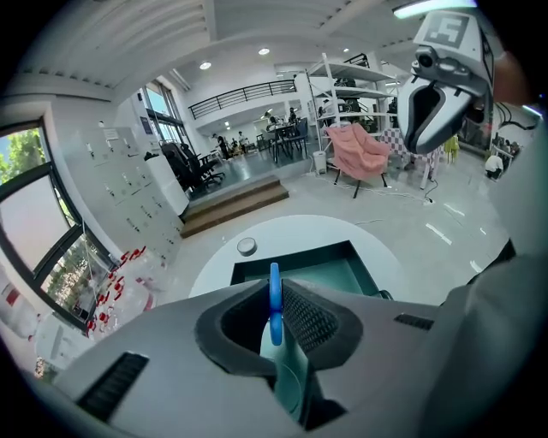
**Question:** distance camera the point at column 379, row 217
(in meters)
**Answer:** Close to 1.285 m.

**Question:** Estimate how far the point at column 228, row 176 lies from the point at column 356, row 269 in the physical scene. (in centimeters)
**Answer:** It comes to 356.1 cm.

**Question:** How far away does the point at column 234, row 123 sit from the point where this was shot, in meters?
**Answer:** It's 4.407 m away.

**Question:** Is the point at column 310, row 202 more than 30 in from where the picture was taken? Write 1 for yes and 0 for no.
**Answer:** 1

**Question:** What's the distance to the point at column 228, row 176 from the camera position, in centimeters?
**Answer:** Its depth is about 328.7 cm.

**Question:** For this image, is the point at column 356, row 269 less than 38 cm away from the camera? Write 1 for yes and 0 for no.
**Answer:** 1

